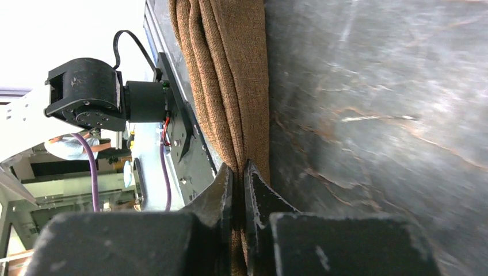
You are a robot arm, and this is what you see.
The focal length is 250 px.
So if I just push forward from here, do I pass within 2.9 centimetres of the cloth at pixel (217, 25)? No
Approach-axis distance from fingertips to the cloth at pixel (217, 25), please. 0.057 metres
